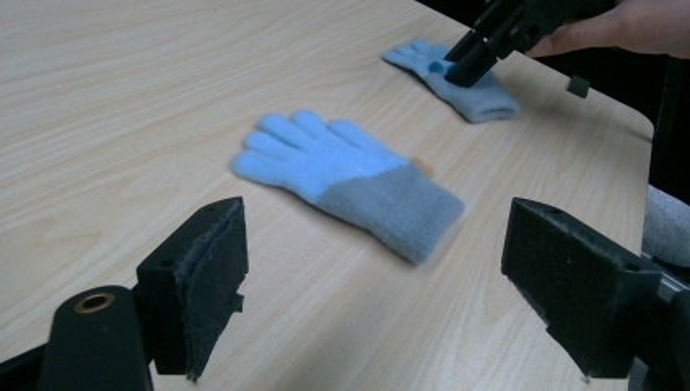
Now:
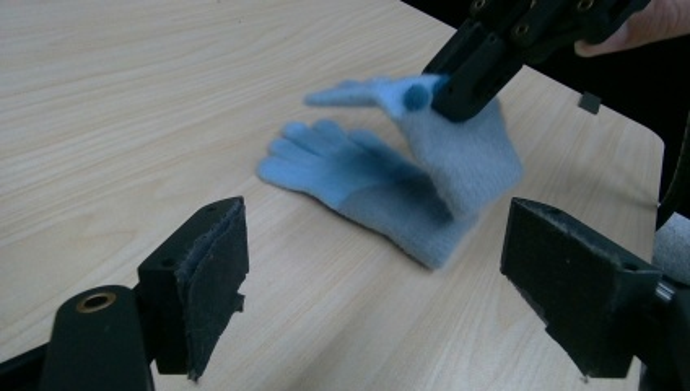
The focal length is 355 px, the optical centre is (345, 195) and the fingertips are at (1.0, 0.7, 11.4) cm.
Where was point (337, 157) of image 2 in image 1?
[317, 148]
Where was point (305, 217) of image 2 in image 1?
[282, 213]
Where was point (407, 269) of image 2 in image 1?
[390, 265]
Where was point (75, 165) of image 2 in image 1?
[35, 165]
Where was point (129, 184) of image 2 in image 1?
[94, 184]
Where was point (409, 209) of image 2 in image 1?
[392, 201]
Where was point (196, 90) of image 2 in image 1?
[167, 83]
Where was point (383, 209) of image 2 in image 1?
[364, 202]
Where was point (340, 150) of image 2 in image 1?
[320, 141]
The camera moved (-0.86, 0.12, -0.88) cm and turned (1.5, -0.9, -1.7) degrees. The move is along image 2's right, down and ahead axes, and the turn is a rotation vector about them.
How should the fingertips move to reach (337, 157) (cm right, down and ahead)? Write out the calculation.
Match in image 1: (317, 148)
Lens distortion: small, but the shift is too small to rely on once the turn is undone
Depth ≈ 23.0 cm
Right of the camera = (x - centre x) · depth / focal length = (337 - 345) · 23.0 / 355 = -0.5 cm
Down from the camera = (y - centre y) · depth / focal length = (157 - 195) · 23.0 / 355 = -2.5 cm
From the fingertips = (right, down, depth) - fingertips = (-0.5, -2.5, 23.0) - (1.0, 0.7, 11.4) = (-1.5, -3.2, 11.6) cm
Would closing now pinch that exact spot? no
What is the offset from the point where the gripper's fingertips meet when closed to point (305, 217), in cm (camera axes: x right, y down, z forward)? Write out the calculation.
Match in image 1: (282, 213)
Lens distortion: small
With the camera's turn undone = (282, 213) rotated by (-1.5, 0.9, 1.7) degrees = (287, 220)
Parallax in x = 287 - 305 = -18 px
Pixels from centre = 287 - 345 = -58 px
Depth = (focal length · move right - pixels from centre · move ahead) / parallax = (355 · (-0.86) - (-58) · (-0.88)) / (-18) = (-305.3 - 51.04) / (-18) = -356.34 / (-18) = 19.8 cm
Right of the camera = (x - centre x) · depth / focal length = (305 - 345) · 19.8 / 355 = -2.2 cm
Down from the camera = (y - centre y) · depth / focal length = (217 - 195) · 19.8 / 355 = 1.2 cm
From the fingertips = (right, down, depth) - fingertips = (-2.2, 1.2, 19.8) - (1.0, 0.7, 11.4) = (-3.2, 0.5, 8.4) cm
Would closing now pinch that exact spot? no
